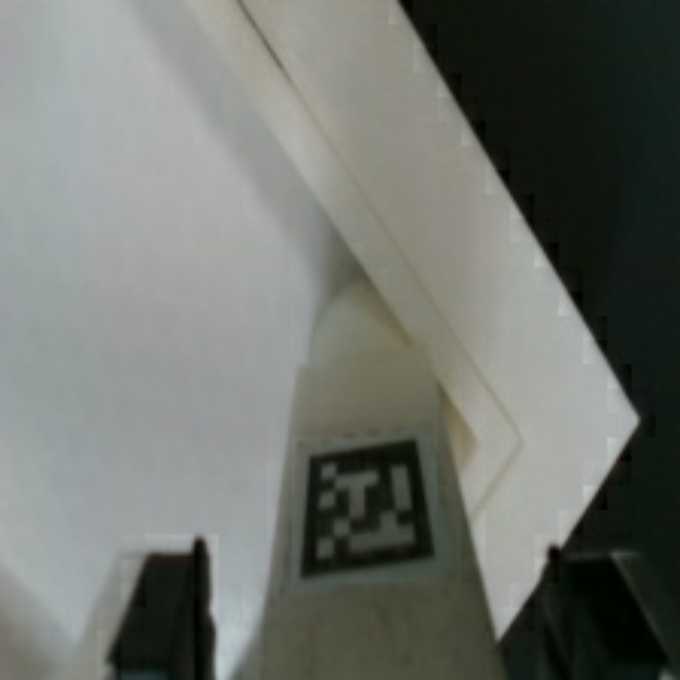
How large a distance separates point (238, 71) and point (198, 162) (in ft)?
0.114

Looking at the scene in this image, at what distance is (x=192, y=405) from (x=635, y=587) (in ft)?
0.372

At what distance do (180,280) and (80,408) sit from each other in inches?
1.54

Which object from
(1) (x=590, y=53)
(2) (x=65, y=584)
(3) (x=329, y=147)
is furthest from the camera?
(2) (x=65, y=584)

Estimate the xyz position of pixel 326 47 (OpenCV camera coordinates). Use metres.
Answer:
(-0.004, -0.032, 0.096)

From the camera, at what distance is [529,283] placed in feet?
0.353

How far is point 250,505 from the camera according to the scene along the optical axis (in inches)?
5.90

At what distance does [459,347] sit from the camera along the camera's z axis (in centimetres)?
11.1

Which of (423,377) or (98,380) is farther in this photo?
(98,380)

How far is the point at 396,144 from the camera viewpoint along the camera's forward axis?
10.0 cm

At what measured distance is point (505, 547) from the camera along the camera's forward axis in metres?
0.122

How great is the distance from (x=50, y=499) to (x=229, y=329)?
0.066 meters

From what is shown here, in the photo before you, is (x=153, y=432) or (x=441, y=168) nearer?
(x=441, y=168)

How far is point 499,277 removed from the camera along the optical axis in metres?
0.107

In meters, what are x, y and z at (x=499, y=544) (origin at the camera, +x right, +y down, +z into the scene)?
(0.039, 0.030, 0.122)

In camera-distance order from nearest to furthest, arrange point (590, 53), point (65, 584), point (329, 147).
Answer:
point (329, 147) → point (590, 53) → point (65, 584)

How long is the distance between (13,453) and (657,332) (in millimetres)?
192

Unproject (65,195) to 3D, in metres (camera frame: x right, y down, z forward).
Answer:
(-0.075, -0.021, 0.129)

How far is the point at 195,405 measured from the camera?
142 millimetres

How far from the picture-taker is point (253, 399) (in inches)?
5.59

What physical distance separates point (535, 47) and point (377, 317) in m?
0.057

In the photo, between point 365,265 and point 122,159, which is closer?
point 365,265

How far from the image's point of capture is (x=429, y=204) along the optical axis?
0.339ft
